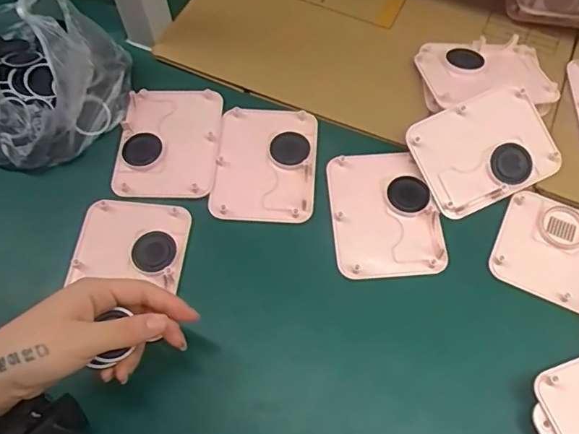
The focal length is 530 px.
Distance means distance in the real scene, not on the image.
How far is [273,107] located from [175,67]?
0.117 metres

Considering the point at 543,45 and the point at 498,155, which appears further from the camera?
the point at 543,45

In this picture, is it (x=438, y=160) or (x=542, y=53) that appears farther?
(x=542, y=53)

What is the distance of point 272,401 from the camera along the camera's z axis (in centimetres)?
43.7

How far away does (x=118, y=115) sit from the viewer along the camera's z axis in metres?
0.544

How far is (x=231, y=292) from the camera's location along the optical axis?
467mm

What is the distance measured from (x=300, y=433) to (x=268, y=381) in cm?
4.8

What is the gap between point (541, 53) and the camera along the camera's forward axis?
577 millimetres

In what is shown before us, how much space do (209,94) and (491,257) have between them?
12.54 inches

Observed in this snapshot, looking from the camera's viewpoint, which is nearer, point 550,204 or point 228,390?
point 228,390

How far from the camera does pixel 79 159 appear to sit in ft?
1.719

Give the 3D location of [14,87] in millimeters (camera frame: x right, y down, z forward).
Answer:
(-281, -132, 545)

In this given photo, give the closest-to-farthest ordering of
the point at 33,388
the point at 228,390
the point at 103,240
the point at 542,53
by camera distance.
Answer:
the point at 33,388 → the point at 228,390 → the point at 103,240 → the point at 542,53

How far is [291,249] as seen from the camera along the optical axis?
1.570ft

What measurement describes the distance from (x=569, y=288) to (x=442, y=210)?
0.125 meters

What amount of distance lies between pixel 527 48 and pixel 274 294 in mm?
383

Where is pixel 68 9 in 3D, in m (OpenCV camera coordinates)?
(-0.207, -0.194, 0.499)

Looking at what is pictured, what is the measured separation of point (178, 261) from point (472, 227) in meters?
0.267

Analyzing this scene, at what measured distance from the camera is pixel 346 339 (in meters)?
0.456

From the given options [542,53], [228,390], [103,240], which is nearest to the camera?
[228,390]

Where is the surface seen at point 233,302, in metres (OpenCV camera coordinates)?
(-0.049, 0.074, 0.464)

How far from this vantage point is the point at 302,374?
447 millimetres

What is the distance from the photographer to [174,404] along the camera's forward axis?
0.428m
